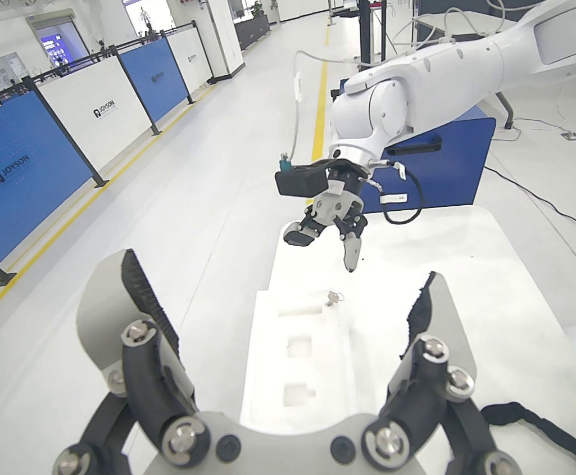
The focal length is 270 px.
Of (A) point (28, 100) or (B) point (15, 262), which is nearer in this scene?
(B) point (15, 262)

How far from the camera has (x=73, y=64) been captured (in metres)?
2.898

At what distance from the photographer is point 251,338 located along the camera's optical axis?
0.542m

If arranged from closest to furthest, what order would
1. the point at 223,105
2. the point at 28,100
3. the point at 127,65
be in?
the point at 28,100 < the point at 127,65 < the point at 223,105

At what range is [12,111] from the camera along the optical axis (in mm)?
2263

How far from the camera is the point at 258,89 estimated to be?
4.742 metres

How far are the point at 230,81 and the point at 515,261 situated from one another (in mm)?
6218

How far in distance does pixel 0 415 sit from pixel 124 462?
1984mm

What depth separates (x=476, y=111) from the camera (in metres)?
0.734

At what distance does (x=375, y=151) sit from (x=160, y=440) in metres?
0.410

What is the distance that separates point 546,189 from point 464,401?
7.354 ft

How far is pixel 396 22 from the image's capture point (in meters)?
4.625

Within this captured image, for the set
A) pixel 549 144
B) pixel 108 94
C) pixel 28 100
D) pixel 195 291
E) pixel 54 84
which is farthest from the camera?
pixel 108 94

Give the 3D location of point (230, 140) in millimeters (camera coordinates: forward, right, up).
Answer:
(3254, -681, 1141)

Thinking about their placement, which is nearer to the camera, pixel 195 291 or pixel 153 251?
pixel 195 291

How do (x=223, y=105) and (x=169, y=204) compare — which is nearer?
(x=169, y=204)

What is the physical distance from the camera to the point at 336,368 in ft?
1.516

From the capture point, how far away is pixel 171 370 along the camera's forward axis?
0.259 ft

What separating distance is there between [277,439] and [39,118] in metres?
3.598

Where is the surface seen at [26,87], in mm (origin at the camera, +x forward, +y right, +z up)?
(2418, -2442, 1411)

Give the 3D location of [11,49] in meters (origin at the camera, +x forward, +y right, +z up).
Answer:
(4.076, -4.463, 3.065)

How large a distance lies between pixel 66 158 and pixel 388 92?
3452 mm

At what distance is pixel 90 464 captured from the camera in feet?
0.186
